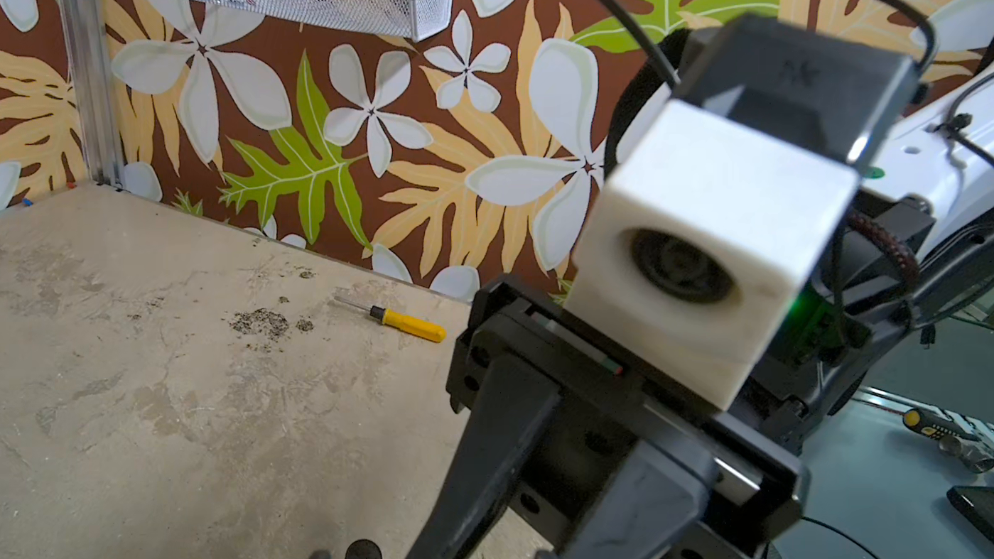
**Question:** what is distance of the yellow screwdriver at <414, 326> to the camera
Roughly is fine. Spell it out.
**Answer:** fifty-four centimetres

